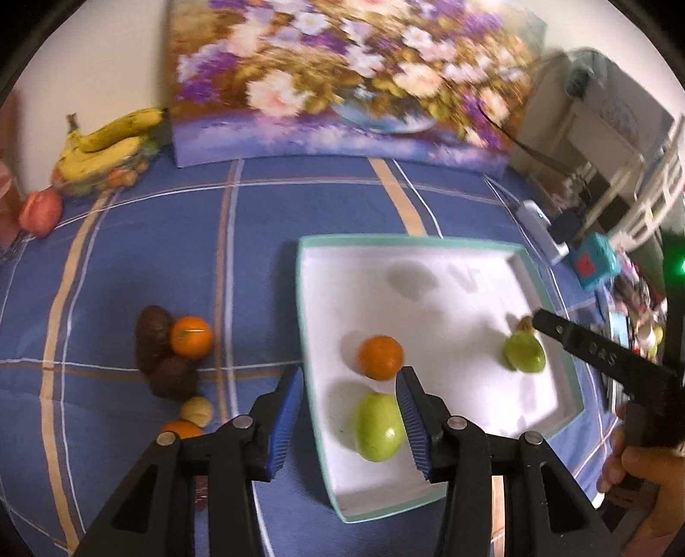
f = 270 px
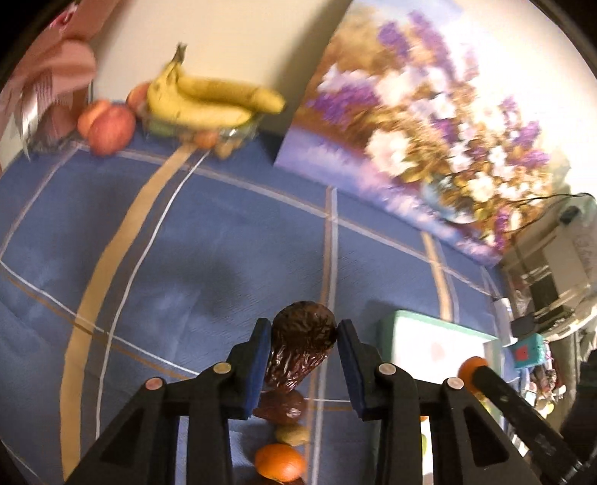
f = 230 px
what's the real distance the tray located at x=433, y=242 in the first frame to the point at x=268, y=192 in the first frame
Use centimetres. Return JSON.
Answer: {"result_cm": 19.9}
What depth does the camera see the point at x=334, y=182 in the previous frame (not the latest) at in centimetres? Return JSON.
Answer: {"result_cm": 33.0}
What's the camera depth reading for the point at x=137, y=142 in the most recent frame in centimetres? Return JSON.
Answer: {"result_cm": 26.9}
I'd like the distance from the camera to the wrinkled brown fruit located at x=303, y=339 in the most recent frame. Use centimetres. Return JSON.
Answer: {"result_cm": 11.4}
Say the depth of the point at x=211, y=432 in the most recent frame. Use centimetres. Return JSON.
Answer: {"result_cm": 4.4}
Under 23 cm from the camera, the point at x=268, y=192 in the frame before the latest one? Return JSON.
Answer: {"result": false}
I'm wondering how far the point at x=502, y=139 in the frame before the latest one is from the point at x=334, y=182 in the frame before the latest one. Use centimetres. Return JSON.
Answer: {"result_cm": 35.0}
